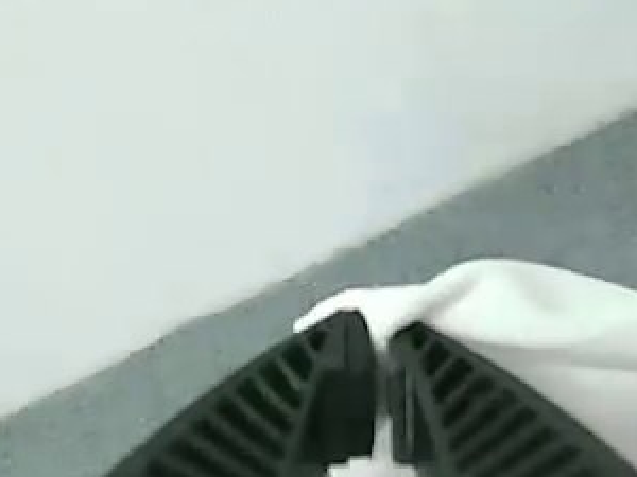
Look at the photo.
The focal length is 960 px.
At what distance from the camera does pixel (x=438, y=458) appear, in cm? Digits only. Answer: 10.4
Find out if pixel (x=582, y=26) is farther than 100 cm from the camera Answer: no
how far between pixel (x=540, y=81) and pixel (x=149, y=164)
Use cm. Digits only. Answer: 24.4
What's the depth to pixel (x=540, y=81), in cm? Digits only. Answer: 59.2
